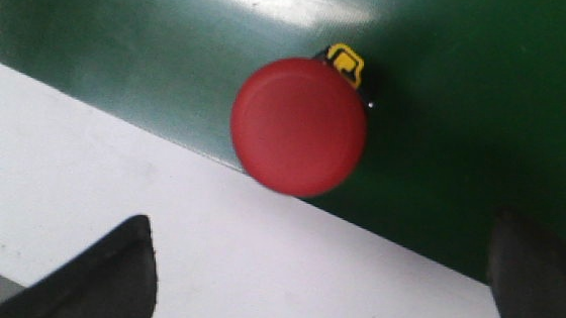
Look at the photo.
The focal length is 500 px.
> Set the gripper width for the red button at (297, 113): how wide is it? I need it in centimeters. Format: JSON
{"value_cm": 3.5}
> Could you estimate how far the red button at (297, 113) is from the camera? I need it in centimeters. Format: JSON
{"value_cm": 12.4}
